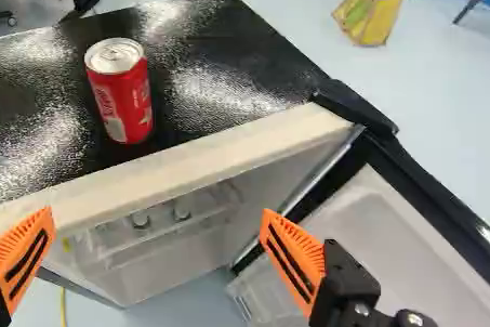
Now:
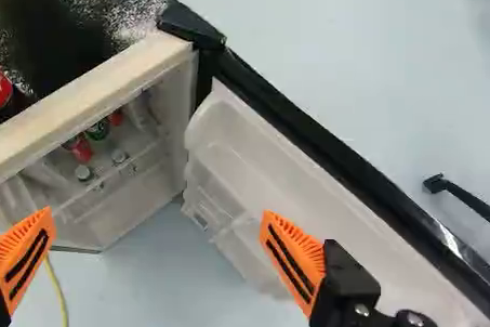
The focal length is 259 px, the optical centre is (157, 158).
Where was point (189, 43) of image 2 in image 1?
[352, 124]
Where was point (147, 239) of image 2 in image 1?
[178, 309]
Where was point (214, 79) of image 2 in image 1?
[367, 167]
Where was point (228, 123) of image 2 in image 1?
[369, 219]
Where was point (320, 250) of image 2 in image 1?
on the gripper
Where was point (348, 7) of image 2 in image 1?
[424, 115]
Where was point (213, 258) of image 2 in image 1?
out of view
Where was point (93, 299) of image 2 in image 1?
out of view
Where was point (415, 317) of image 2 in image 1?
on the gripper
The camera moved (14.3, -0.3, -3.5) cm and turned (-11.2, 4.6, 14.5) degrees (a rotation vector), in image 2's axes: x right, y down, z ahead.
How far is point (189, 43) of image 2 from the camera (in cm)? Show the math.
Same point in image 1: (352, 124)
Lens distortion: small
With the camera's turn undone = (352, 124) rotated by (11.2, -4.6, -14.5) degrees = (311, 28)
Parallax in x = 311 - 189 = 122 px
Pixels from centre = 311 - 157 = 154 px
Depth = (focal length · move right - pixels from centre · move ahead) / parallax = (259 · 14.3 - 154 · (-3.5)) / 122 = (3703.7 - (-539)) / 122 = 4242.7 / 122 = 34.8 cm
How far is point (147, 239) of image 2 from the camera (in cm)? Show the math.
Same point in image 1: (178, 309)
Lens distortion: small
With the camera's turn undone = (178, 309) rotated by (11.2, -4.6, -14.5) degrees = (184, 241)
Parallax in x = 184 - 147 = 37 px
Pixels from centre = 184 - 157 = 27 px
Depth = (focal length · move right - pixels from centre · move ahead) / parallax = (259 · 14.3 - 27 · (-3.5)) / 37 = (3703.7 - (-94.5)) / 37 = 3798.2 / 37 = 102.7 cm
